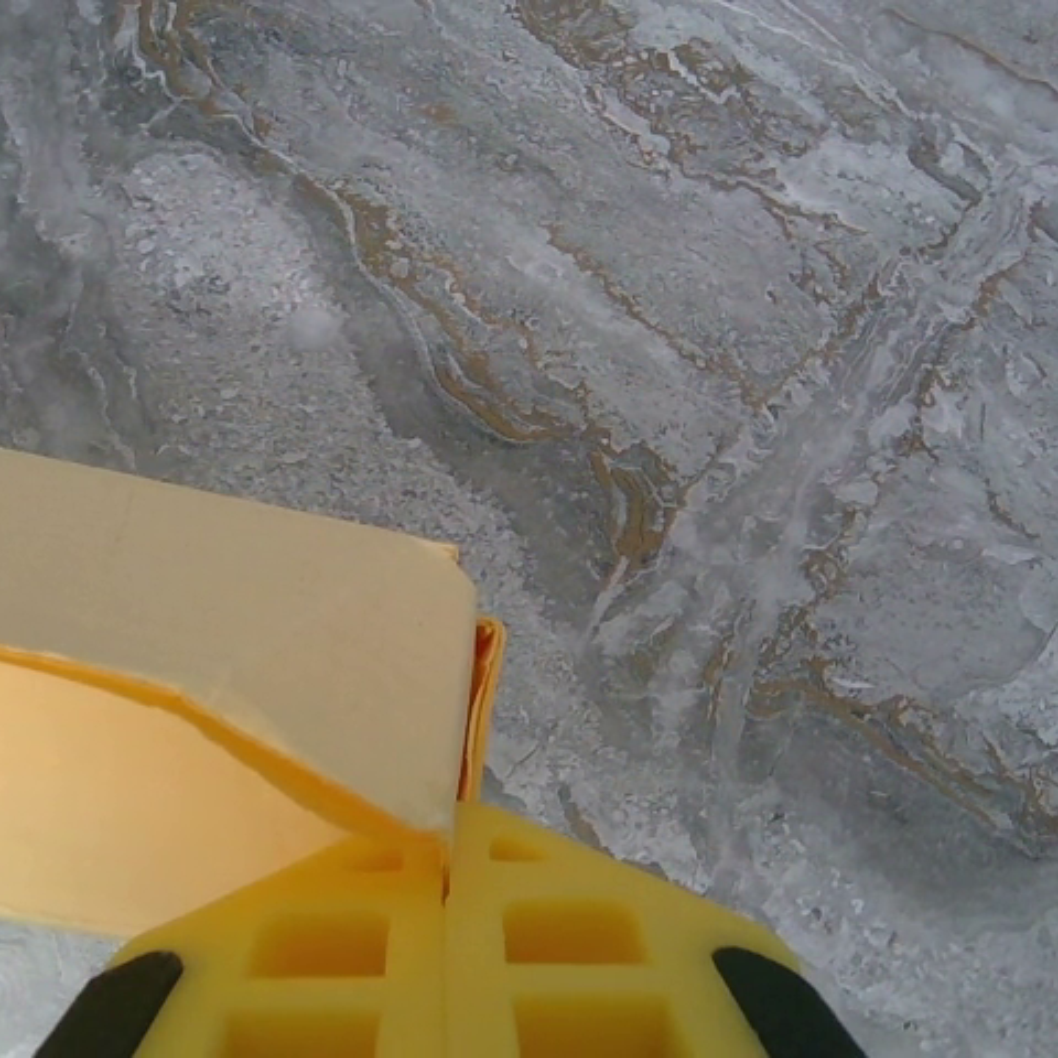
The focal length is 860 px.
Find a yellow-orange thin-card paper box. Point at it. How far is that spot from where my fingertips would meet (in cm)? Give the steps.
Where the fingertips would meet: pixel (444, 856), depth ~ 9.3 cm
Yellow-orange thin-card paper box: pixel (38, 688), depth ~ 8.1 cm
Forward = object depth - fingertip depth = 8.1 - 9.3 = -1.2 cm
Right of the fingertips ~ -3.8 cm
Down from the fingertips ~ -2.0 cm
Total distance = sqrt(forward**2 + right**2 + down**2) = sqrt((-1.2)**2 + (-3.8)**2 + (-2.0)**2) = 4.5 cm
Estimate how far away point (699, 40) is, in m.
0.25
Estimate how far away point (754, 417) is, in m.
0.23
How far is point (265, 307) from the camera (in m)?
0.22
